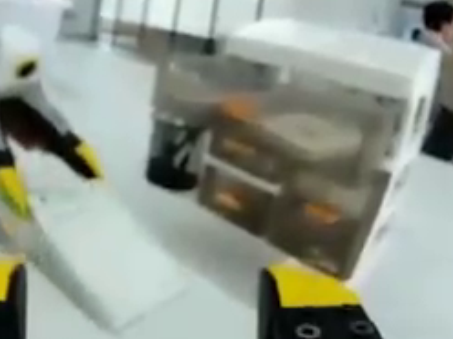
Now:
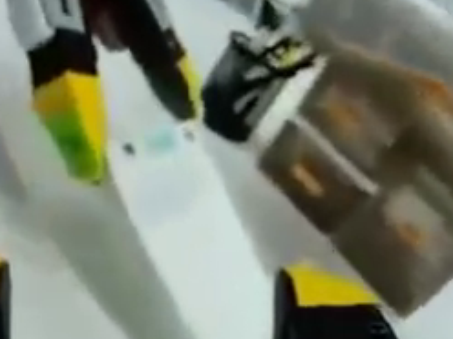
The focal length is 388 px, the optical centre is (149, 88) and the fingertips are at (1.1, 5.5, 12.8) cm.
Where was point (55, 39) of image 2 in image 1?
out of view
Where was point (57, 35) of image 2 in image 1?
out of view
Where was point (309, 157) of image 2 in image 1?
[226, 184]
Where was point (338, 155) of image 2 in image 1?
[245, 175]
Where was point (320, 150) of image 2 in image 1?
[233, 176]
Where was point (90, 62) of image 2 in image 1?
[10, 162]
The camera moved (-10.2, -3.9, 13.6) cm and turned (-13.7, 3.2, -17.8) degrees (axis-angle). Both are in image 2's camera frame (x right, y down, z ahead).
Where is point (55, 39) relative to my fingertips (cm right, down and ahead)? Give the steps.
In image 1: out of view, so can't triangulate
Estimated depth ≈ 16.3 cm
Right of the camera = (x - centre x) × depth / focal length = (55 - 149) × 16.3 / 388 = -3.9 cm
Down from the camera = (y - centre y) × depth / focal length = (39 - 88) × 16.3 / 388 = -2.1 cm
From the fingertips = (right, down, depth) - fingertips = (-3.9, -2.1, 16.3) - (1.1, 5.5, 12.8) = (-5.0, -7.6, 3.5) cm
Would closing now pinch that exact spot? no
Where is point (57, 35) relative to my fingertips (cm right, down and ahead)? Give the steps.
In image 1: out of view, so can't triangulate
Estimated depth ≈ 16.3 cm
Right of the camera ≈ -4.0 cm
Down from the camera ≈ -2.3 cm
From the fingertips = (right, down, depth) - fingertips = (-4.0, -2.3, 16.3) - (1.1, 5.5, 12.8) = (-5.1, -7.8, 3.5) cm
Would closing now pinch that exact spot? no
